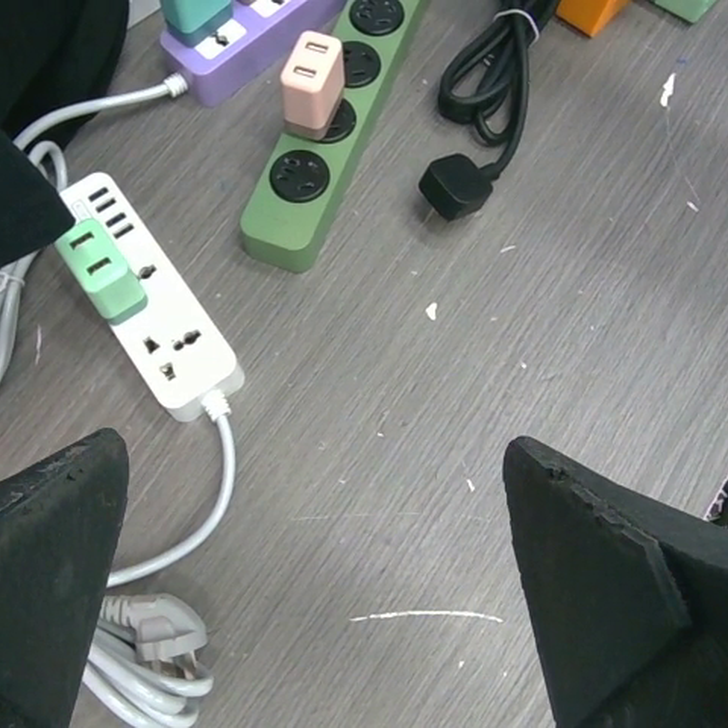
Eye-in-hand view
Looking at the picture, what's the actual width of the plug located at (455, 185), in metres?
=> 0.04 m
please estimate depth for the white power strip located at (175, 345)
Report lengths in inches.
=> 14 in
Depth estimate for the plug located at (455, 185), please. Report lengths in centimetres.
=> 38 cm
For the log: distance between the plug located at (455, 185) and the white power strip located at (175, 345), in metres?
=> 0.18 m
